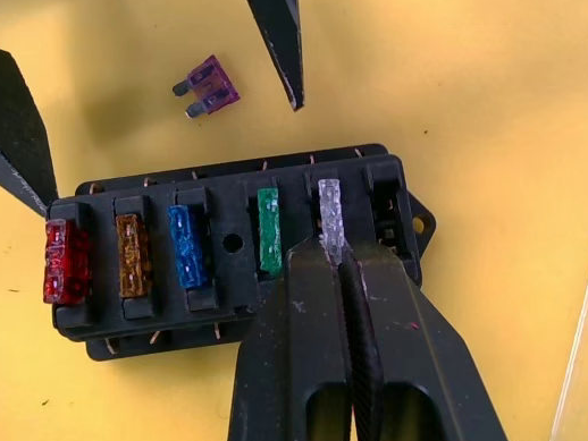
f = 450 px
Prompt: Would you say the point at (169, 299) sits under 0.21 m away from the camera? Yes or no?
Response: Yes

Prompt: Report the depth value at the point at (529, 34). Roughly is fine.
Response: 0.15 m

